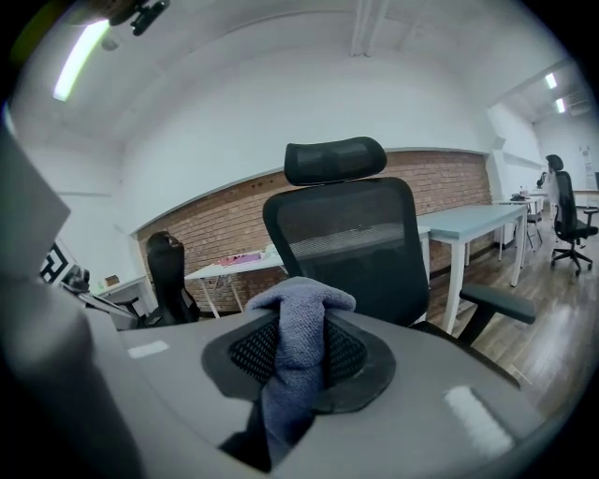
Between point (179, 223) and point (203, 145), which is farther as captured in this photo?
point (179, 223)

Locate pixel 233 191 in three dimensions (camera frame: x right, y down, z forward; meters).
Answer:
(-0.689, -0.477, 1.273)

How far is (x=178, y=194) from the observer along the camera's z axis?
1.201 m

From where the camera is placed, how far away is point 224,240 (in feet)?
4.437

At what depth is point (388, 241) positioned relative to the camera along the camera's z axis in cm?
39.3

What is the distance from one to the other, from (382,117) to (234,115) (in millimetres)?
1423

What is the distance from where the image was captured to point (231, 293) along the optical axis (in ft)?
4.689

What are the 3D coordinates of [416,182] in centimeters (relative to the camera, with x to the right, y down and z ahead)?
(113.1, -56.6, 113.0)

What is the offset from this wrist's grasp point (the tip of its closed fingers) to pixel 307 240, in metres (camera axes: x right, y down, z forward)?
(0.018, -0.049, 0.276)

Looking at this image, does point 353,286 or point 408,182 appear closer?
point 353,286

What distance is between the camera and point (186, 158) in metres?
1.137

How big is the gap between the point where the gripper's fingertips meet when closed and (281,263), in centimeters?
63.0

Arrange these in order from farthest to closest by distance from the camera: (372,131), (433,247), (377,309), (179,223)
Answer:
(179,223), (433,247), (372,131), (377,309)

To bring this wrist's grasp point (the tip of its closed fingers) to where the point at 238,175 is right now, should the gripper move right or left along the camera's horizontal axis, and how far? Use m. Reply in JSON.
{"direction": "left", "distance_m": 0.579}

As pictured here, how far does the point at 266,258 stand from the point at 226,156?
1.059 meters

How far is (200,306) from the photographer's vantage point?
1490 millimetres

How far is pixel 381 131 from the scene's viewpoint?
0.997 metres

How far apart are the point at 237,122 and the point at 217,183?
2.108 feet

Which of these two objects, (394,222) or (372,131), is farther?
(372,131)

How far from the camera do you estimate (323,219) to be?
396 mm

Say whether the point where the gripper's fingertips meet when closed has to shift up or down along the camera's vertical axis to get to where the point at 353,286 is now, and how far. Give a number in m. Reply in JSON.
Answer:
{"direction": "down", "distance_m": 0.078}

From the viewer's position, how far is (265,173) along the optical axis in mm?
1143

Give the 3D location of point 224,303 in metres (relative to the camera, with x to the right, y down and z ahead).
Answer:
(-0.934, 0.756, 1.458)

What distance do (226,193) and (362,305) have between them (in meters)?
1.463

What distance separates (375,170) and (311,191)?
24.1 cm

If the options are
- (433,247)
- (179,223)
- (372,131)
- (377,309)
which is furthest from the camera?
(179,223)

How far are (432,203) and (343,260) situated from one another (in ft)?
4.961
